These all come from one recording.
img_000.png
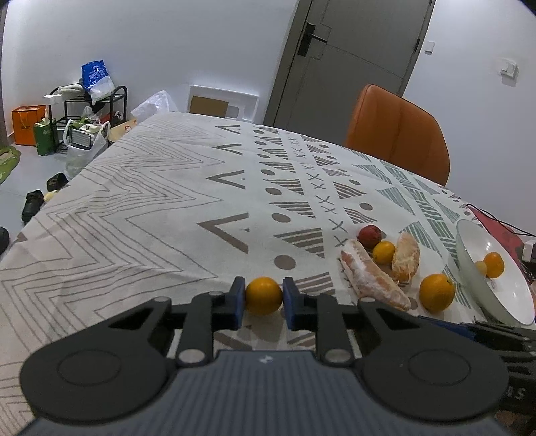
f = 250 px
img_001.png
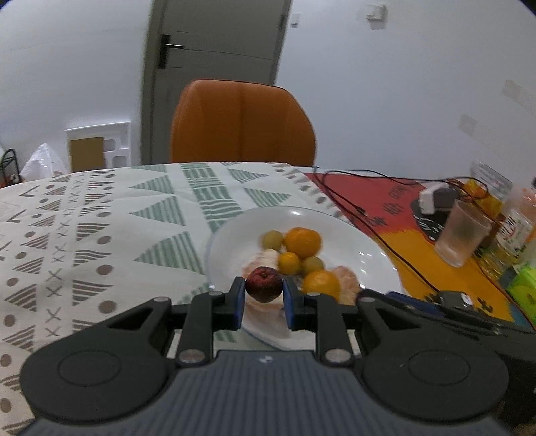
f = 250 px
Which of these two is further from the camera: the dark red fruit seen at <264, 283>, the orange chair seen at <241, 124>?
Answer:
I'd go with the orange chair.
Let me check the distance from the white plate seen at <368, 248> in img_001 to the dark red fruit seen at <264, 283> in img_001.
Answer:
Close to 19.7 centimeters.
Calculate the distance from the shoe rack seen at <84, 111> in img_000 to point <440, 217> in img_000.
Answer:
Looks like 194.0 centimeters.
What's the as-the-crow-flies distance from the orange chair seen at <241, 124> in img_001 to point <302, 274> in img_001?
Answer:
About 61.0 centimeters.
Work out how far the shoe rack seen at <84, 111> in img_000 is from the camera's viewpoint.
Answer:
About 123.8 centimeters from the camera.
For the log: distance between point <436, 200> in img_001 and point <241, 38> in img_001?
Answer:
151.4 centimeters or so.
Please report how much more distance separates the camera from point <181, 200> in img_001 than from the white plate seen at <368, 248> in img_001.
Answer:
About 6.6 centimeters further away.
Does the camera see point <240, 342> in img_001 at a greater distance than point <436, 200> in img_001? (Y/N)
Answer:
N.
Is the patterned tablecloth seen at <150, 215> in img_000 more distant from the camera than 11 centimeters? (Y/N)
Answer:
Y.
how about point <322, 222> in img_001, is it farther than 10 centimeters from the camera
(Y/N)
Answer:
Y.
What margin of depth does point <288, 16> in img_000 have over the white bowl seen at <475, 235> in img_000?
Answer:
I'd say 82.1 centimeters.
